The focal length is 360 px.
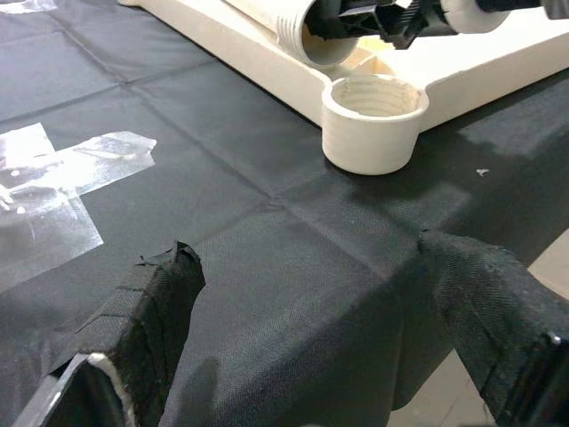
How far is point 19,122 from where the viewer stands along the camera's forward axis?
301 mm

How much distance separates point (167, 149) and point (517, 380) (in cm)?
25.2

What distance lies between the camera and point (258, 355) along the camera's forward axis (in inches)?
6.02

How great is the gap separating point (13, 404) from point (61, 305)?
4.3cm

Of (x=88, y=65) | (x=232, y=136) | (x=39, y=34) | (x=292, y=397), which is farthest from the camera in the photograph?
(x=39, y=34)

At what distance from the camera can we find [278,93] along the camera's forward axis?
1.005 feet

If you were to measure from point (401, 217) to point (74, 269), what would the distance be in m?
0.179

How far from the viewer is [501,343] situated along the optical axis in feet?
0.227

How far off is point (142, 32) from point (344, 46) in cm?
32.3

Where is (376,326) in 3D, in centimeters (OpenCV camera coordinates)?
(4.4, 5.5, 17.7)

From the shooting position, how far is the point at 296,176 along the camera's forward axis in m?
0.238

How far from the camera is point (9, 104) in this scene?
32.5 centimetres

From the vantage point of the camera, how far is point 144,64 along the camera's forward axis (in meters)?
0.383

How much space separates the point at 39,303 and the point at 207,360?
0.089 metres

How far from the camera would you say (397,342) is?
0.190 m

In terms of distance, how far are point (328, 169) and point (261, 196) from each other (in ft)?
0.166

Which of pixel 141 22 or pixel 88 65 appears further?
pixel 141 22

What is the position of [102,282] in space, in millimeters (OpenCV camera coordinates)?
(-91, 33, 179)

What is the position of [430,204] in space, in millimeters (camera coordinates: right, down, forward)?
(86, -7, 214)

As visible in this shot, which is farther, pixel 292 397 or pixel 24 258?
pixel 24 258

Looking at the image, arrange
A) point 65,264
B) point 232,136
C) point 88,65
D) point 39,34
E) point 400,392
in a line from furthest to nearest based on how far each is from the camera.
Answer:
1. point 39,34
2. point 88,65
3. point 232,136
4. point 400,392
5. point 65,264

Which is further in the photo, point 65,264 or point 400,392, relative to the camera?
point 400,392

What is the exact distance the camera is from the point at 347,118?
0.210 m
